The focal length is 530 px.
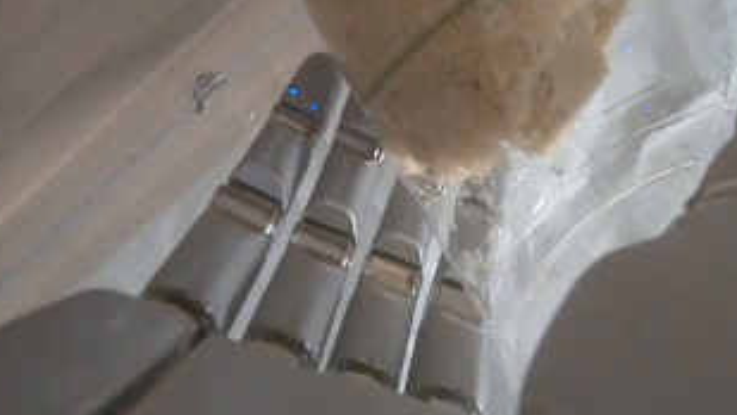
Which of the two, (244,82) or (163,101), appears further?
(244,82)

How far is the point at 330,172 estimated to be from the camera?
12.6cm

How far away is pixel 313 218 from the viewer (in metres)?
0.120

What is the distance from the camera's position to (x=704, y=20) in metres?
0.493

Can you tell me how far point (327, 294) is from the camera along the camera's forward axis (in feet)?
0.381

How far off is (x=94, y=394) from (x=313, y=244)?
0.060 metres

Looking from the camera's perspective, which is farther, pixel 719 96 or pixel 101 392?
pixel 719 96

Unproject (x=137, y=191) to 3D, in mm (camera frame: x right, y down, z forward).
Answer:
(-146, -8, 346)

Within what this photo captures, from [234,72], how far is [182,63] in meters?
0.073

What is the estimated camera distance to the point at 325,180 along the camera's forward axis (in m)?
0.126

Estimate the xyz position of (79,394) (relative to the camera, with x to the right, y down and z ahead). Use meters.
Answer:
(-0.034, 0.020, 0.062)

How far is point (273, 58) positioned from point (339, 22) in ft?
0.695

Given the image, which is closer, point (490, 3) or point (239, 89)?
point (490, 3)

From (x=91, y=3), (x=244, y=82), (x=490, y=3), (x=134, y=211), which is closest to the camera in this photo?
(x=490, y=3)

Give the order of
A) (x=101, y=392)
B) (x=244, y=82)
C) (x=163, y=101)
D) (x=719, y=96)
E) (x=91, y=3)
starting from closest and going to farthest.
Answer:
(x=101, y=392) < (x=91, y=3) < (x=163, y=101) < (x=244, y=82) < (x=719, y=96)

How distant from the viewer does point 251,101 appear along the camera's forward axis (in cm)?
38.1

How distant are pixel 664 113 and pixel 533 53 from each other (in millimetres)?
487

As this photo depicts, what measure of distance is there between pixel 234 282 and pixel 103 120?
0.367 ft

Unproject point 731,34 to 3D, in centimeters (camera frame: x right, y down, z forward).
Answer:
(33.8, -14.7, 48.9)

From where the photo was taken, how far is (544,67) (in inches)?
3.88

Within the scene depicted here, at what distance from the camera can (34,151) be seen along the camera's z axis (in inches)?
6.57

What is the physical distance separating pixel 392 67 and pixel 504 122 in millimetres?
24

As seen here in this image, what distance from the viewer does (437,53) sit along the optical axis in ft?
0.330
